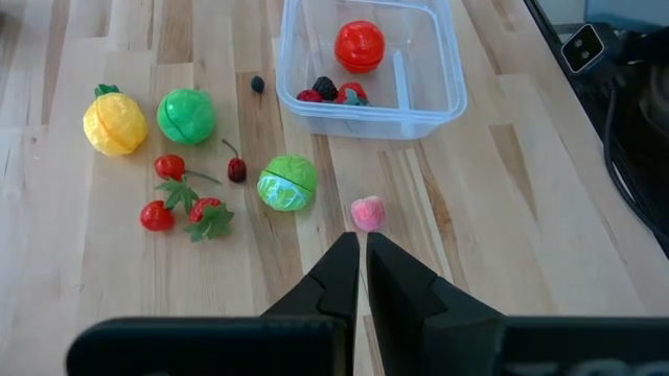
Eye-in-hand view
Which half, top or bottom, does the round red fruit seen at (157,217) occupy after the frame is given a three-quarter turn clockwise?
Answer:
bottom
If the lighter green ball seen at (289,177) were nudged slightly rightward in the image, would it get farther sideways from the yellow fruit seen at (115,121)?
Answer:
yes
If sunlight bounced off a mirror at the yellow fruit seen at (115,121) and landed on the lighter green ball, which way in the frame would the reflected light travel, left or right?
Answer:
right
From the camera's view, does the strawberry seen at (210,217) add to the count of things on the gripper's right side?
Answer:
no
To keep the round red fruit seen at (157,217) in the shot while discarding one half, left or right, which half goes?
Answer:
right
